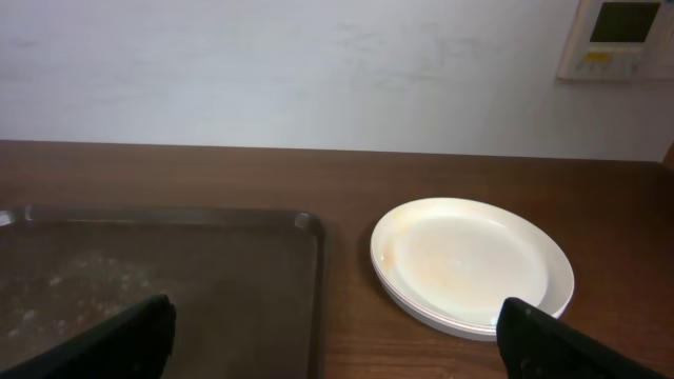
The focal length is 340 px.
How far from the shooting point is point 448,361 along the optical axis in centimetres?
26.6

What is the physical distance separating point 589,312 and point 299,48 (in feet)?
1.622

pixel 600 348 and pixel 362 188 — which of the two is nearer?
pixel 600 348

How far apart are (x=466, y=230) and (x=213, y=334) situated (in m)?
0.288

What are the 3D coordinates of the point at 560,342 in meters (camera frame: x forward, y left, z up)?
(0.069, -0.046, -0.032)

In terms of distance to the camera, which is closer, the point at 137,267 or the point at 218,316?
the point at 218,316

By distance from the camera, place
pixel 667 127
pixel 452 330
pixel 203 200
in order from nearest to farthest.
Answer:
pixel 452 330
pixel 203 200
pixel 667 127

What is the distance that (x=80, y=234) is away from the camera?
39.2 centimetres

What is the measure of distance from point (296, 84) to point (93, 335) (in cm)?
53.5

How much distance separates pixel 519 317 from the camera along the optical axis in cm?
8.4

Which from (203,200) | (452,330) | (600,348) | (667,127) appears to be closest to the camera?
(600,348)

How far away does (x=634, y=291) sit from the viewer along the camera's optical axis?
334 mm

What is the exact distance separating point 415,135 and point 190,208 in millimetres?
388

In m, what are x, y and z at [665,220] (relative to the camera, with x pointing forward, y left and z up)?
(0.447, -0.437, -0.043)

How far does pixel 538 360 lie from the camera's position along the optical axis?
0.250 ft

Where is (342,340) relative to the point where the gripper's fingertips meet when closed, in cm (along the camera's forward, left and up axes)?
(18.5, -0.7, -9.0)

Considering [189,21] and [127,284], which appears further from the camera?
[189,21]

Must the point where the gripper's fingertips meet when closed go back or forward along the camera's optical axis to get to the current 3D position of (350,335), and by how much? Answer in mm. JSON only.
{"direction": "forward", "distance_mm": 190}

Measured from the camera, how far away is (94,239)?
1.262 feet

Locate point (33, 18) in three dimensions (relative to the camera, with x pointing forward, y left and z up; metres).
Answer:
(0.523, 0.463, 0.262)

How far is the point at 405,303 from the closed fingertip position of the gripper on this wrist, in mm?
222

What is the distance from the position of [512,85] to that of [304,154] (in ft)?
1.193

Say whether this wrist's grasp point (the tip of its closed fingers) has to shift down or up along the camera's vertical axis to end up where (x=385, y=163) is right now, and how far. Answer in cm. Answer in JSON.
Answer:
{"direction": "up", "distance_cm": 7.6}

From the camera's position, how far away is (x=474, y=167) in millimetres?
573

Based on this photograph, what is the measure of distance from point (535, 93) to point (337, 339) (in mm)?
517

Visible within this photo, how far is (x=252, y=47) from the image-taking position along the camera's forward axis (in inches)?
21.11

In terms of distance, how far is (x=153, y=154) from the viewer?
1.941 ft
